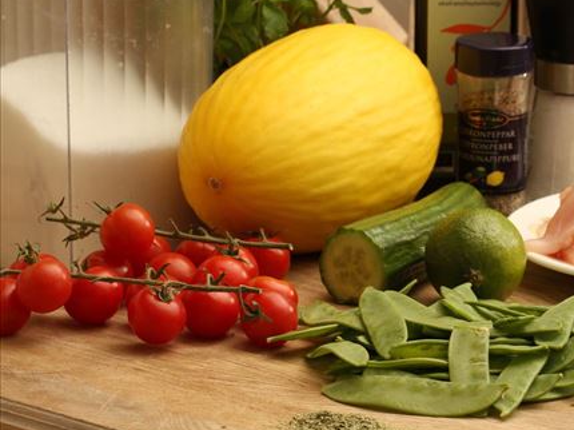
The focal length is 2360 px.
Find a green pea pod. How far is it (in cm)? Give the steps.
Location: (414, 394)
Edge pixels: (323, 390), (497, 398)
Size in pixels = √((497 − 323)² + (398 − 390)²) = 174 px
Actual size ≈ 9.8 cm
Depth = focal length × actual size / size in pixels = 2360 × 9.8 / 174 = 132.9 cm
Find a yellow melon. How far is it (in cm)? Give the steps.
Location: (311, 136)
Edge pixels: (183, 187), (434, 86)
Size in pixels = √((434 − 183)² + (187 − 86)²) = 271 px
Actual size ≈ 17.6 cm
Depth = focal length × actual size / size in pixels = 2360 × 17.6 / 271 = 153.3 cm
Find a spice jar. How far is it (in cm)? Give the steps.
Location: (494, 115)
Edge pixels: (491, 32), (498, 210)
Size in pixels = √((498 − 491)² + (210 − 32)²) = 178 px
Actual size ≈ 12.1 cm
Depth = focal length × actual size / size in pixels = 2360 × 12.1 / 178 = 160.4 cm
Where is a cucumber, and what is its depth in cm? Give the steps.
Location: (389, 243)
Edge pixels: (325, 285), (475, 188)
Size in pixels = √((475 − 325)² + (285 − 188)²) = 179 px
Actual size ≈ 11.3 cm
Depth = focal length × actual size / size in pixels = 2360 × 11.3 / 179 = 149.0 cm
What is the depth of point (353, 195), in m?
1.532
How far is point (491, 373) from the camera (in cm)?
135.7
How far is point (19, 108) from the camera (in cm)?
151.9
